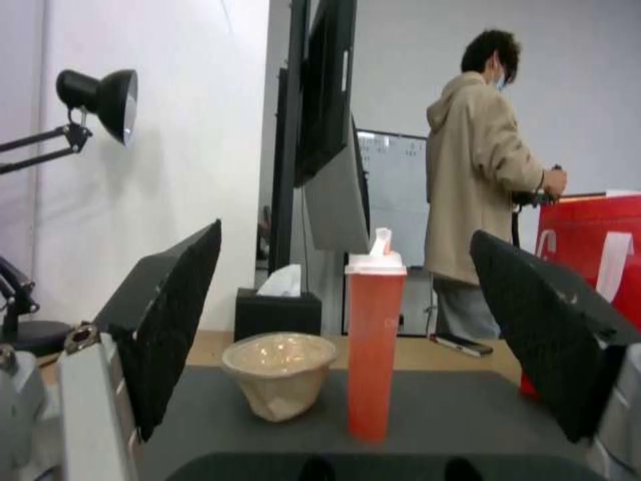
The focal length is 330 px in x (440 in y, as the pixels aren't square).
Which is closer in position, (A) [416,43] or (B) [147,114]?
(B) [147,114]

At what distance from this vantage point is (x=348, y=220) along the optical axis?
1.980m

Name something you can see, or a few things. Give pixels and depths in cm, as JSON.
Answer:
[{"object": "cup", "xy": [374, 347], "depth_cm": 42.9}]

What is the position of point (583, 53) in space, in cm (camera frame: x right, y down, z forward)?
(273.2, -145.8, 331.2)

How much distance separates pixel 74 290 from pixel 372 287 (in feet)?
2.585

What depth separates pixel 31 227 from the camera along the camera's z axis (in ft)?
2.547

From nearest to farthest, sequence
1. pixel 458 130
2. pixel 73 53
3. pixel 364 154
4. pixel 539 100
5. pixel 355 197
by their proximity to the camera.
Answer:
pixel 73 53 → pixel 458 130 → pixel 355 197 → pixel 364 154 → pixel 539 100

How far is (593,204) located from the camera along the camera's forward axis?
0.473 m

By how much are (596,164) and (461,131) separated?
3035 mm

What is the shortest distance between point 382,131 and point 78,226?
2.597 meters

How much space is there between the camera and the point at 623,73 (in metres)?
3.387

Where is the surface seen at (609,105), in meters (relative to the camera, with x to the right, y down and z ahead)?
(3.059, -1.071, 3.367)

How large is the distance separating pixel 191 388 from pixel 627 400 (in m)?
0.570

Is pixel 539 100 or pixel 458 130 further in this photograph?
pixel 539 100

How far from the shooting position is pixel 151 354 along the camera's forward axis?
3.15 inches

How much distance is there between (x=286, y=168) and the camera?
102.3cm

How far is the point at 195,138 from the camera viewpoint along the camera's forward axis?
2.811ft

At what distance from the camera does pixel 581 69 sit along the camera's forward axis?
10.859ft
